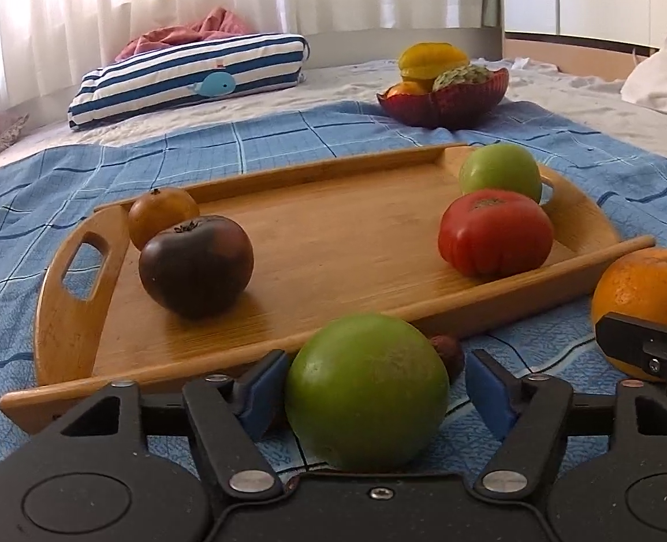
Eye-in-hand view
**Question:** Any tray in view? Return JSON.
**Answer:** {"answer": true}

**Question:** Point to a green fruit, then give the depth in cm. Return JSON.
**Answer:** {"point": [366, 399], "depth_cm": 12.9}

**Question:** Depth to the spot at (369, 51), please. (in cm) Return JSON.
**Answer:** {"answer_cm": 160.1}

